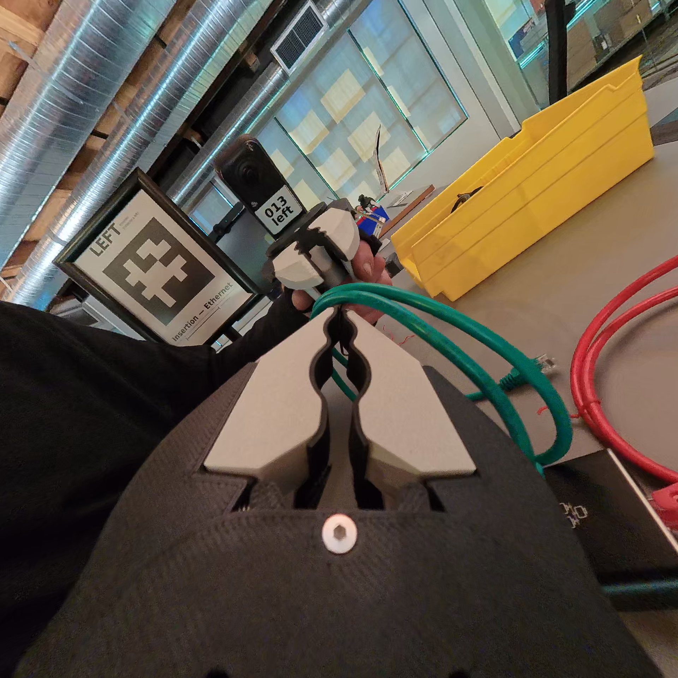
> Need depth of point column 91, row 191 from the camera. Answer in cm.
294.5 cm
> Order the plug at pixel column 666, row 502 and the framed sign at pixel column 158, row 267 by distance to the camera: which is closest?
the plug
> How far away from the viewer does point column 21, row 138 sit (cm)?
210.5 cm
> Give me the range from the camera to point column 580, row 86. Answer in cm.
373.9 cm
> Check whether the distance from the camera to point column 662, row 91 is below 82 cm. Yes or no?
yes
> What is the distance between the camera and the switch at pixel column 594, row 521 (cm)?
11.7 cm
> What's the range from the camera to point column 476, row 301 (cm)?
36.0 cm
